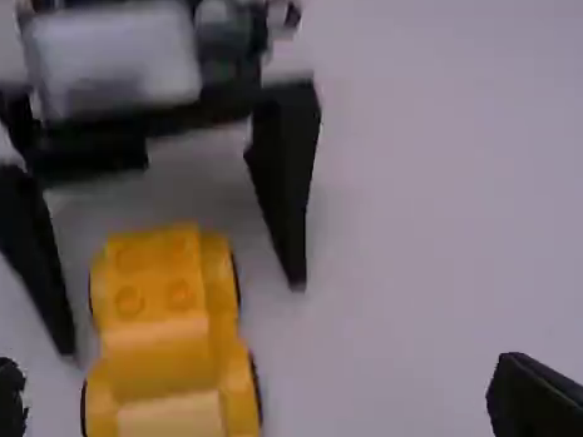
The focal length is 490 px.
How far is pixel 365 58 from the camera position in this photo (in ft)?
1.14

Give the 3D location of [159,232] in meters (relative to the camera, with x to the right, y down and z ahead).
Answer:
(-0.051, 0.005, 0.187)

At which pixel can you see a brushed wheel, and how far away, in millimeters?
[257, 385], 185 millimeters

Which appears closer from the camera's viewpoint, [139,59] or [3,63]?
[139,59]

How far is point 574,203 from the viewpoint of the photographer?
0.27 m

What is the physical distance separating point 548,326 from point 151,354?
0.17 m

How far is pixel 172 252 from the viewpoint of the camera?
0.588ft

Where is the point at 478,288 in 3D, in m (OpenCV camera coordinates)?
(0.085, 0.032, 0.232)

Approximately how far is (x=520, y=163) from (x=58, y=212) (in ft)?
0.83

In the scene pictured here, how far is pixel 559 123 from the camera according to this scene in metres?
0.31

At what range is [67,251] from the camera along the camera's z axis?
0.754 feet

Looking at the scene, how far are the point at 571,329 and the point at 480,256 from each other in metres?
0.05

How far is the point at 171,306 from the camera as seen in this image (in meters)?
0.16

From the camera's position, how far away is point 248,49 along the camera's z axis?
0.20 meters

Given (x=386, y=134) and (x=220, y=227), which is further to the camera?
(x=386, y=134)

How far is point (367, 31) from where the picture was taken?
36.8cm

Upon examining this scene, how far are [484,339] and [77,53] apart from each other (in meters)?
0.19
